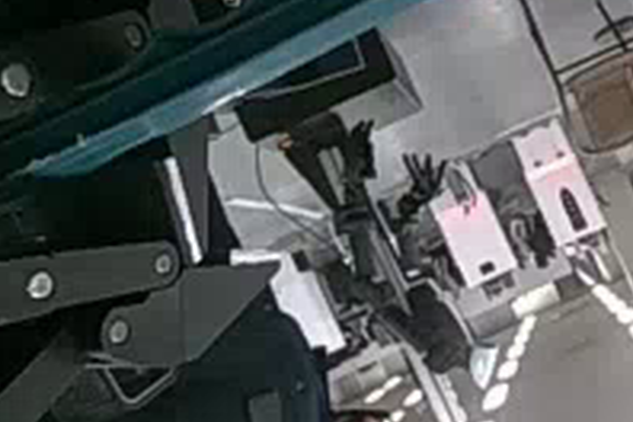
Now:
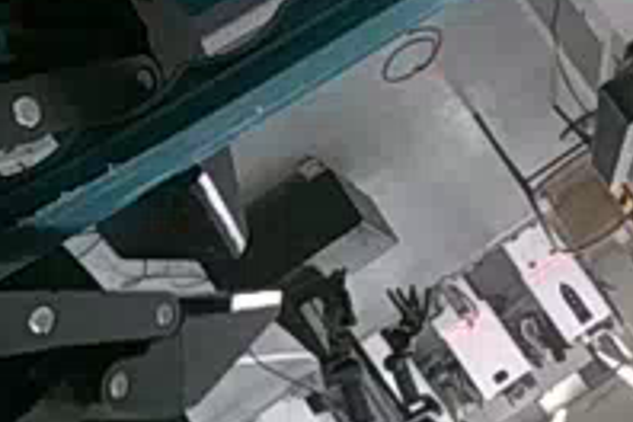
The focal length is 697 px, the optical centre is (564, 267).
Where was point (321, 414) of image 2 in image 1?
[305, 272]
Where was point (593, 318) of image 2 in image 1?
[587, 227]
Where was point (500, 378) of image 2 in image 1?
[485, 270]
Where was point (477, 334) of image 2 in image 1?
[472, 222]
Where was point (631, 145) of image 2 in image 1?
out of view
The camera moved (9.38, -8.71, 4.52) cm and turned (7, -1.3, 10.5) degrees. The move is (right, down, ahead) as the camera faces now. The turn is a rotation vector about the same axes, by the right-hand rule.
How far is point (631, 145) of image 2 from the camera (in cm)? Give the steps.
In image 1: out of view, so can't triangulate
Estimated depth ≈ 155.6 cm
